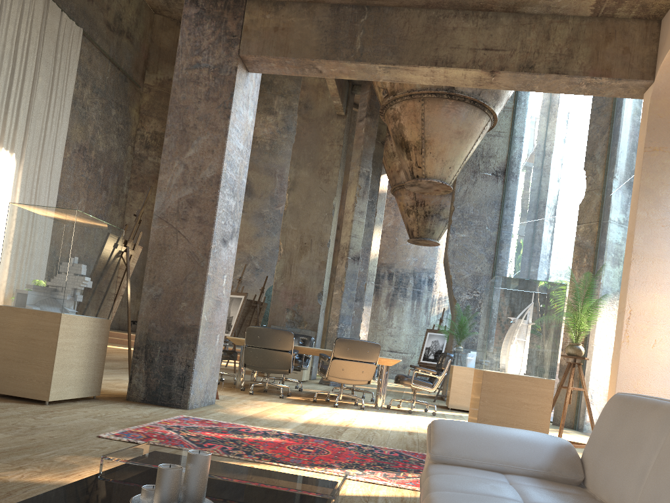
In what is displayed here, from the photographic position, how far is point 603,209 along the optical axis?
21006 millimetres

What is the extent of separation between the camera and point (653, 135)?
507 centimetres

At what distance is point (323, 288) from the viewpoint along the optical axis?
12.3 meters

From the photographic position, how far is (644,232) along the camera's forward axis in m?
4.94

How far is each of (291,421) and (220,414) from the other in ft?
2.23

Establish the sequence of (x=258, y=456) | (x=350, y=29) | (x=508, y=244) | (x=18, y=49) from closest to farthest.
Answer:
(x=258, y=456)
(x=350, y=29)
(x=18, y=49)
(x=508, y=244)

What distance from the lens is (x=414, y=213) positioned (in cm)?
1433

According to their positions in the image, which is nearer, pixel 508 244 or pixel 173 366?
pixel 173 366

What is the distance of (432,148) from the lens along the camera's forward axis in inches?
380

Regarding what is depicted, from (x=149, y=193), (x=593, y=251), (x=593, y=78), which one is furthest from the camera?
(x=593, y=251)

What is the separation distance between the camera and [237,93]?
18.8ft

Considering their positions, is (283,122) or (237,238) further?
(283,122)

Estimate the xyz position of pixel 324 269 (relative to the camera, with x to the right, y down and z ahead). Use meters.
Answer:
(-0.22, 0.39, 12.32)

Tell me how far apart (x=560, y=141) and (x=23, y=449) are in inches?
1148

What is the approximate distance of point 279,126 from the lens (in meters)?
20.3

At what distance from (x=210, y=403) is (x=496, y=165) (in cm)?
813

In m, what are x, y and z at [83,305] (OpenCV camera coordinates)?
(-23.86, 5.09, 54.78)

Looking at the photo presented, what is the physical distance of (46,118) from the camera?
52.3ft

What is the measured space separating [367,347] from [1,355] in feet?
13.4

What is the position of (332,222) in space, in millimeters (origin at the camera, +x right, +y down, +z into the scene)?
(-63, -593, 12478)

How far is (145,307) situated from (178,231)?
0.78m

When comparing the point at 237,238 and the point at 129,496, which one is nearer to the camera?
the point at 129,496

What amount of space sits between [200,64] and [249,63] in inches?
18.2
